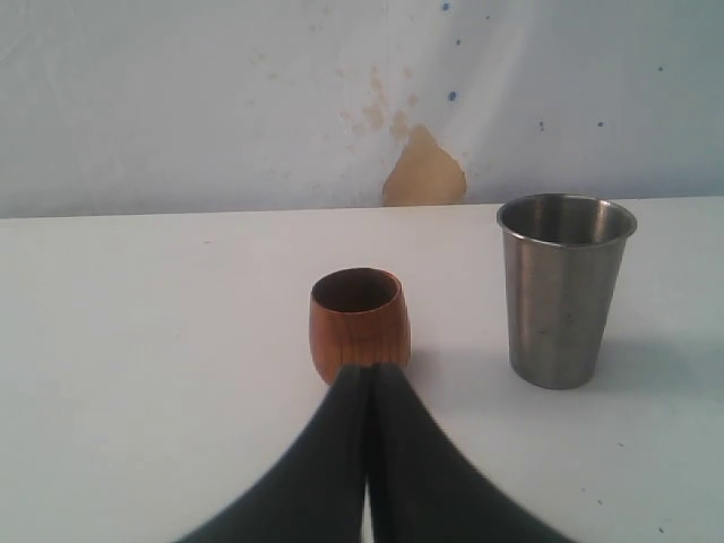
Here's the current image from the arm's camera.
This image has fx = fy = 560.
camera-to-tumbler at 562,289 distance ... 36 cm
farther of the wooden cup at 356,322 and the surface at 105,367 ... the surface at 105,367
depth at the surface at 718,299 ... 50 cm
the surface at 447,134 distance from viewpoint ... 74 cm
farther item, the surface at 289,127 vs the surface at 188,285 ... the surface at 289,127
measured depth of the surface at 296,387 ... 43 cm
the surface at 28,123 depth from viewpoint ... 78 cm
